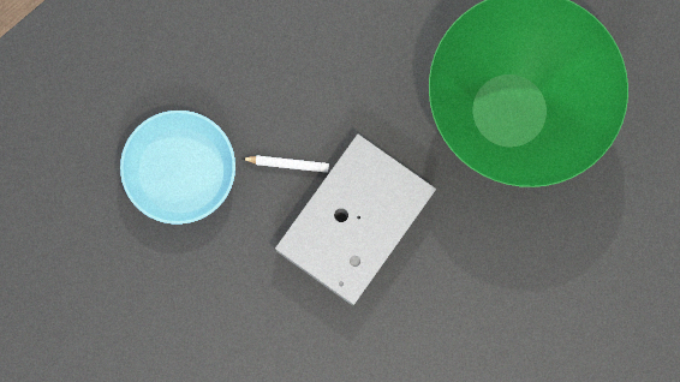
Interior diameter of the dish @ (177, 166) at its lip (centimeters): 13.1
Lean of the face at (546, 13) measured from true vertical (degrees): 27
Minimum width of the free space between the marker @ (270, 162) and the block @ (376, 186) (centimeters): 0.5
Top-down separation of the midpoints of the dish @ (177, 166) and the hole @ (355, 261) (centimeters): 23.9
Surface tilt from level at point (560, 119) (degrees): 50
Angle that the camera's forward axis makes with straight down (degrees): 9
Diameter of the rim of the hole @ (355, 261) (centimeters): 1.3
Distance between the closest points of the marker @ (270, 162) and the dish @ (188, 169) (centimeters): 1.6
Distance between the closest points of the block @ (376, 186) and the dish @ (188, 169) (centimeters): 8.3
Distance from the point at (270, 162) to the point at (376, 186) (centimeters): 13.4
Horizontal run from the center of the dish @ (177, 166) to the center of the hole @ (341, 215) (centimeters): 20.3
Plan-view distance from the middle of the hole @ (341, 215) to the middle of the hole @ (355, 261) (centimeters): 5.7
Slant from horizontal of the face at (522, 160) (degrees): 52
